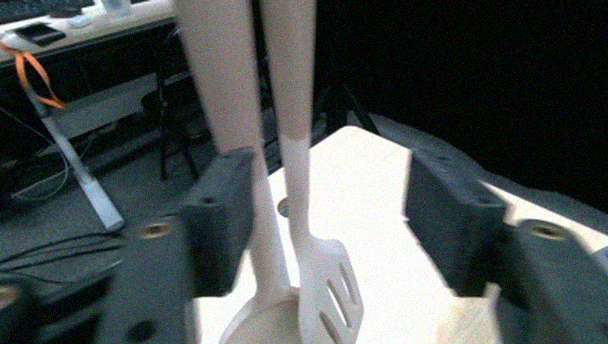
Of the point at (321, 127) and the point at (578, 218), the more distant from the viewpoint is the point at (321, 127).
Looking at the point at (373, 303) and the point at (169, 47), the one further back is the point at (169, 47).
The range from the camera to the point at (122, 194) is 153 centimeters.
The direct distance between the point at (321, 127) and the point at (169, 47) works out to 105 centimeters.
